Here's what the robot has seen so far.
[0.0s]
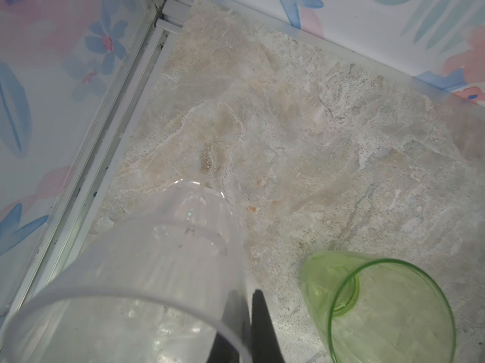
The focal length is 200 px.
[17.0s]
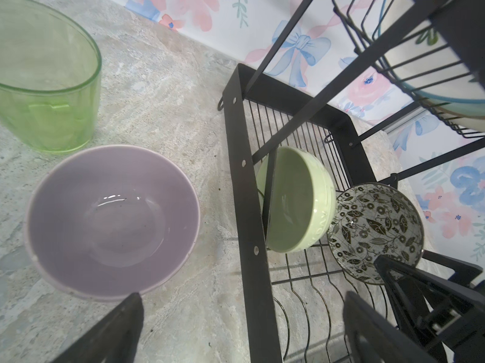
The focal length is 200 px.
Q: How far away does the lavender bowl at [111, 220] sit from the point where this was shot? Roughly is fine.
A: 20 centimetres.
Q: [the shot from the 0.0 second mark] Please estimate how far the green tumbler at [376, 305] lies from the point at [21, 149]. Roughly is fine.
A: 39 centimetres.
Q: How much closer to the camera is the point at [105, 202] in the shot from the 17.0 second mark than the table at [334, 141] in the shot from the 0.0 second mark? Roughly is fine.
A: 4 centimetres.
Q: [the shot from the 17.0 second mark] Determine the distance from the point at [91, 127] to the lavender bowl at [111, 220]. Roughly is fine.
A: 9 centimetres.
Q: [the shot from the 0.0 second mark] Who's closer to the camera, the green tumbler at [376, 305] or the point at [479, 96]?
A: The green tumbler at [376, 305].
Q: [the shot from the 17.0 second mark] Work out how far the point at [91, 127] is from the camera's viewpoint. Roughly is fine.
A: 20 centimetres.
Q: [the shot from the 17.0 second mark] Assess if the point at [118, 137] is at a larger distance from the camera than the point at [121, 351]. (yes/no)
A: Yes.
